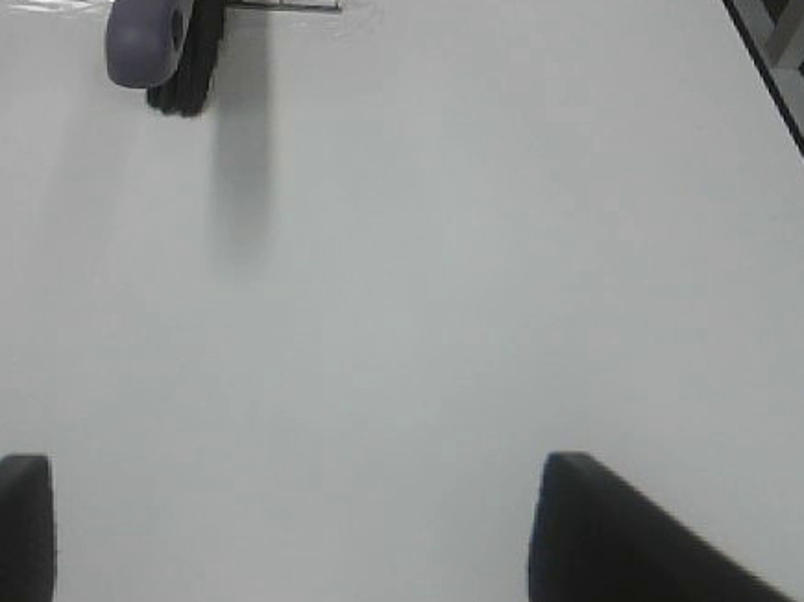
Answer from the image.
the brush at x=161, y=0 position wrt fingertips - left by 5 centimetres; up by 5 centimetres; forward by 28 centimetres
